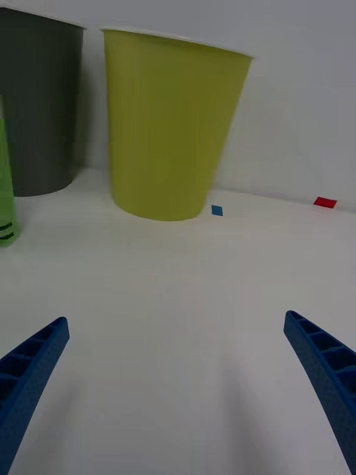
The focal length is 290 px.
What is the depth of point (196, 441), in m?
0.188
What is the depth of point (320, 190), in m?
0.588
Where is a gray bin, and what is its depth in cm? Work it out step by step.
Pixel: (36, 105)
Edges: (41, 16), (41, 194)
Size in the image = 194 - 16 = 178 px
Actual size ≈ 22.4 cm
Distance from the camera = focal length · actual size / size in the image = 290 · 22.4 / 178 = 36.5 cm
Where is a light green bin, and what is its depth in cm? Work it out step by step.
Pixel: (167, 122)
Edges: (145, 217), (178, 40)
Size in the image = √((178 - 145)² + (217 - 40)²) = 180 px
Actual size ≈ 22.6 cm
Distance from the camera = focal length · actual size / size in the image = 290 · 22.6 / 180 = 36.4 cm
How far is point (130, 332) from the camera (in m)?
0.254
